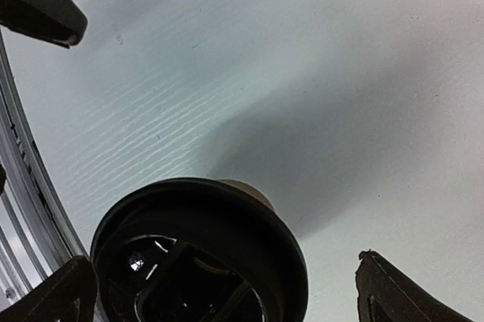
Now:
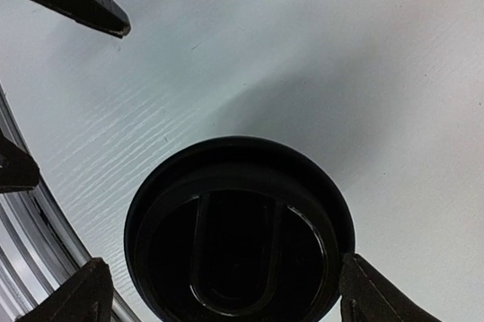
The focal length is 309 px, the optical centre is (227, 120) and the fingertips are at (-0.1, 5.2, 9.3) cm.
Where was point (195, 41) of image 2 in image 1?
[196, 39]
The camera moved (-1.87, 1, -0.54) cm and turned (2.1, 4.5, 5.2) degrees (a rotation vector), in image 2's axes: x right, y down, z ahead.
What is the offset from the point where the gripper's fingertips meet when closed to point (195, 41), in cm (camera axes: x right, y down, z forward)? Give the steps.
In image 1: (196, 39)
Lens distortion: small
With the camera's turn undone = (196, 39) rotated by (-2.1, -4.5, -5.2) degrees = (165, 54)
Disparity in x = 165 − 195 = -30 px
Pixels from centre = 165 − 227 = -62 px
Depth = (focal length × move right − pixels from centre × move ahead) ÷ disparity = (309 × (-1.87) − (-62) × (-0.54)) ÷ (-30) = (-577.83 − 33.48) ÷ (-30) = -611.31 ÷ (-30) = 20.4 cm
Right of the camera ≈ -2.2 cm
Down from the camera ≈ -5.4 cm
From the fingertips = (right, down, depth) − fingertips = (-2.2, -5.4, 20.4) − (-0.1, 5.2, 9.3) = (-2.1, -10.6, 11.1) cm
If I closed now, would that point be between the fingertips? no
